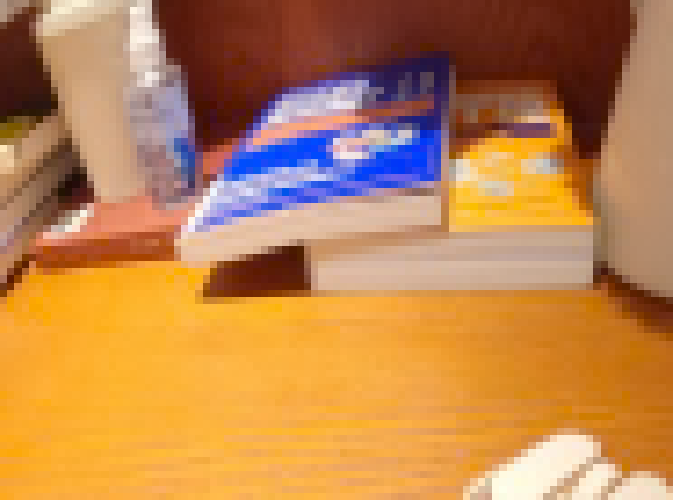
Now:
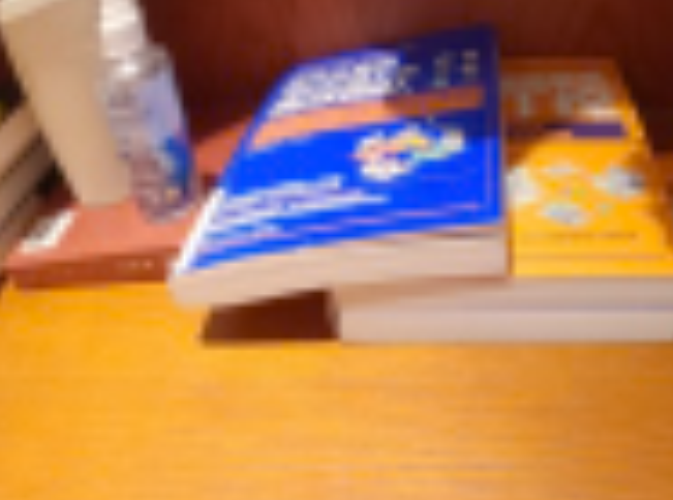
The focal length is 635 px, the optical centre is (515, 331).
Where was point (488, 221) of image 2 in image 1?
[428, 183]
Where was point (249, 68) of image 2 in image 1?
[248, 93]
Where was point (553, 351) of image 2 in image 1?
[486, 297]
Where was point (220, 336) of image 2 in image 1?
[217, 293]
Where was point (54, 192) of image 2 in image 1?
[75, 192]
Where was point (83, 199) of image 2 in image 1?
[102, 195]
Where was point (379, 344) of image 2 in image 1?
[345, 294]
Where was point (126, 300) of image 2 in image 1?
[137, 273]
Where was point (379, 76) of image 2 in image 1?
[353, 94]
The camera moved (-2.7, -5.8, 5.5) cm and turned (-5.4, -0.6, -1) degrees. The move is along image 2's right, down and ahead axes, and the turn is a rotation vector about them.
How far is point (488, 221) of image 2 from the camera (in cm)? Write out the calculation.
In image 1: (428, 183)
Lens distortion: small
Corrected for the turn = (428, 183) rotated by (5.4, 0.6, 1) degrees = (436, 117)
Parallax in y = 117 - 221 = -104 px
Pixels from centre = 117 - 331 = -214 px
Depth = (focal length * move down - pixels from centre * move ahead) / parallax = (635 * (-5.8) - (-214) * 5.5) / (-104) = (-3683 - (-1177)) / (-104) = -2506 / (-104) = 24.1 cm
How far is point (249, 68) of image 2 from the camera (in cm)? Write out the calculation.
In image 1: (248, 93)
Lens distortion: too large to triangulate
Depth: about 38.2 cm
